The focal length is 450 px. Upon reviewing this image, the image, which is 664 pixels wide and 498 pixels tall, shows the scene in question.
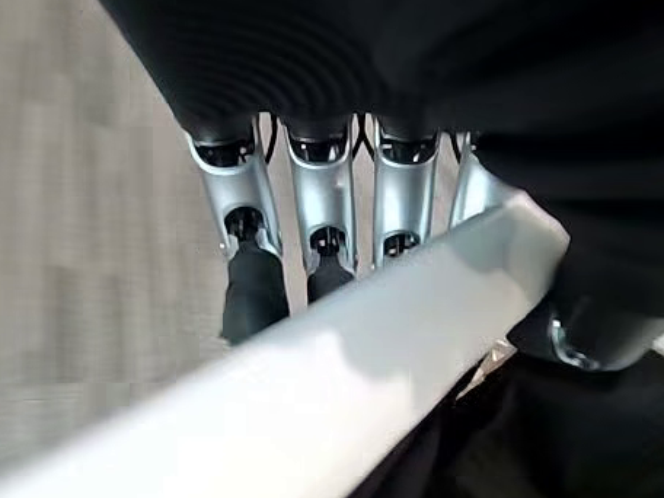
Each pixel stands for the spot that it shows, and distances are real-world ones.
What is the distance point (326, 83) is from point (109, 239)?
2.917 feet

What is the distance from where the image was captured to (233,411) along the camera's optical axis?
6.6 cm

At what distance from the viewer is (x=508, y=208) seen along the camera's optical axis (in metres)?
0.10

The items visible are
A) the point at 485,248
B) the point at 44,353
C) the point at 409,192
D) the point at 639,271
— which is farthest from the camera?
the point at 44,353

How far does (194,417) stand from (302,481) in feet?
0.06

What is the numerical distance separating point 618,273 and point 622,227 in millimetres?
12

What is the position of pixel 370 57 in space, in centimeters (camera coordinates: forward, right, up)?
(6.7, 0.6, 2.7)

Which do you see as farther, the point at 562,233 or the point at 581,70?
the point at 562,233

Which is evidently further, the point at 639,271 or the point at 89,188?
the point at 89,188

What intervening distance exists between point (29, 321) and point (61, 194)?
26.1 centimetres

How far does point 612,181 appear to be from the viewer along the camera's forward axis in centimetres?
6.1

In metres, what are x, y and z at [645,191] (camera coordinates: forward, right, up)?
(0.060, 0.043, 0.008)

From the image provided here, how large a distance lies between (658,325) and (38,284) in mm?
851

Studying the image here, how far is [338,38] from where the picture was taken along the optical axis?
66 mm

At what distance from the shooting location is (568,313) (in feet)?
0.30

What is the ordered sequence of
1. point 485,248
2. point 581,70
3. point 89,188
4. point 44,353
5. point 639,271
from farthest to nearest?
point 89,188, point 44,353, point 485,248, point 639,271, point 581,70

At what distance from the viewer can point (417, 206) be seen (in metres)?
0.13

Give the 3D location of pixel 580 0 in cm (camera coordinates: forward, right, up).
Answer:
(4.9, 2.7, 2.6)

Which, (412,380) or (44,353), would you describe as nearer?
(412,380)

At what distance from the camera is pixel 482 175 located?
99 mm

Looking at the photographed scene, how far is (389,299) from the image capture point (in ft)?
0.27

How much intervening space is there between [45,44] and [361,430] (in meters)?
1.28

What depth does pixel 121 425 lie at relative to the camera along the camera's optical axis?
63 millimetres
